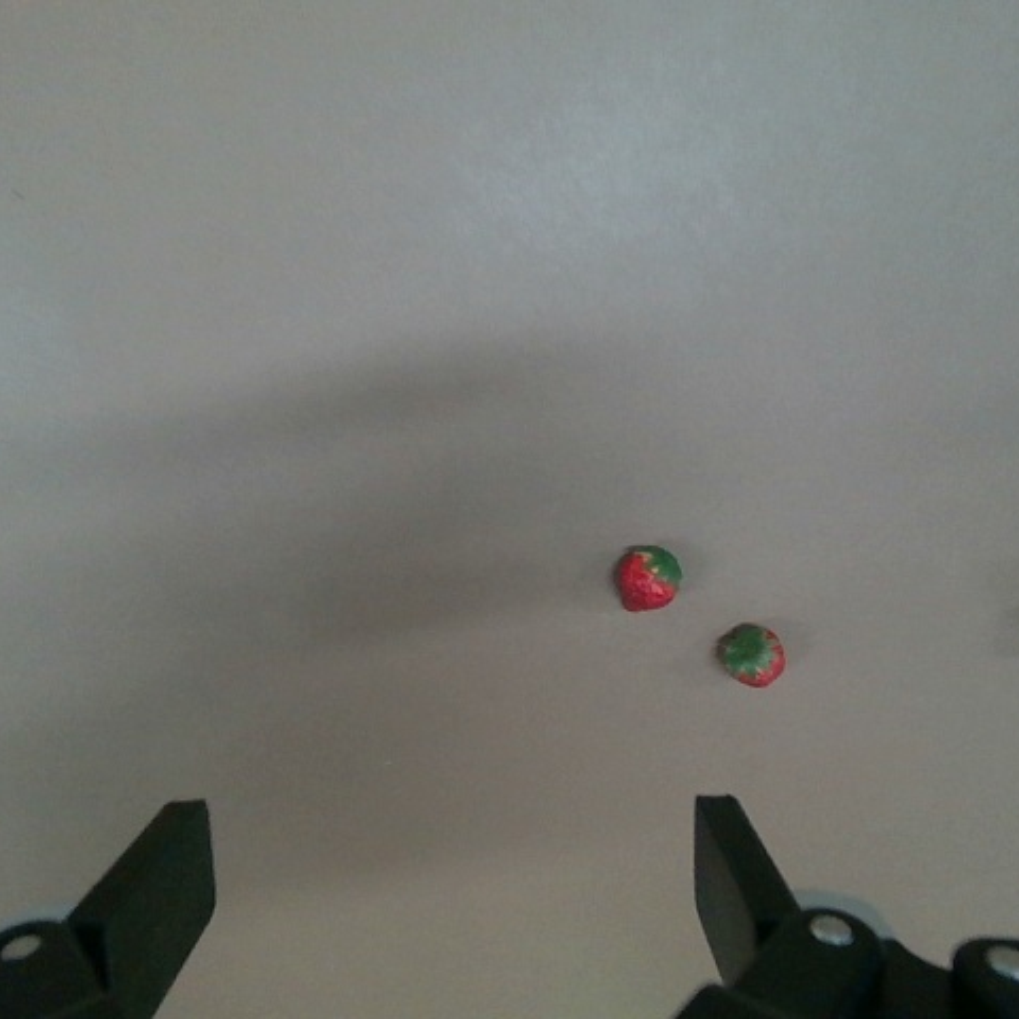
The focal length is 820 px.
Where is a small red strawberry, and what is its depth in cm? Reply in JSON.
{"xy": [646, 572], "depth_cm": 42.7}
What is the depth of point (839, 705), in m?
0.467
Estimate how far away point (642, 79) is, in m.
0.377
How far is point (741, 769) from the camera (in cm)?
48.0
